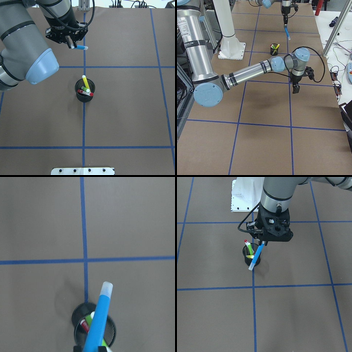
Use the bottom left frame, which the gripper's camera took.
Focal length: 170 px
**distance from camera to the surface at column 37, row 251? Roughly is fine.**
426 mm

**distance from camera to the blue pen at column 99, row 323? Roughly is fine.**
184 mm

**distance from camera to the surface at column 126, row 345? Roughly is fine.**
468 mm

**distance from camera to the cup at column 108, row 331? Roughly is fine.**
381 mm

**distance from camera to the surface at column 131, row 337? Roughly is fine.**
470 mm

